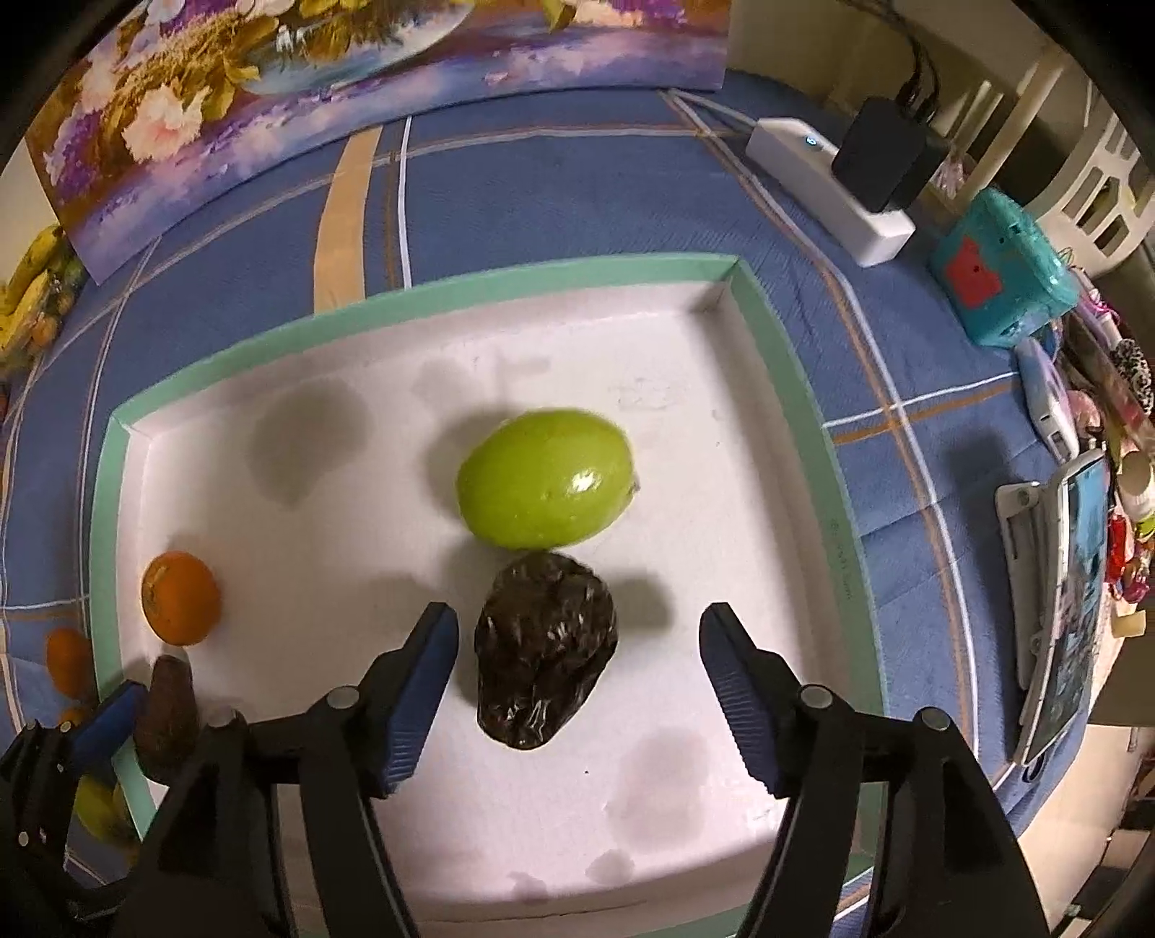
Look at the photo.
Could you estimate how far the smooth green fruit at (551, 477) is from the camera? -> 108 mm
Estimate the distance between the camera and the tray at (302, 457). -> 142 mm
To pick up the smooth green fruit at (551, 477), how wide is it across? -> 47 mm
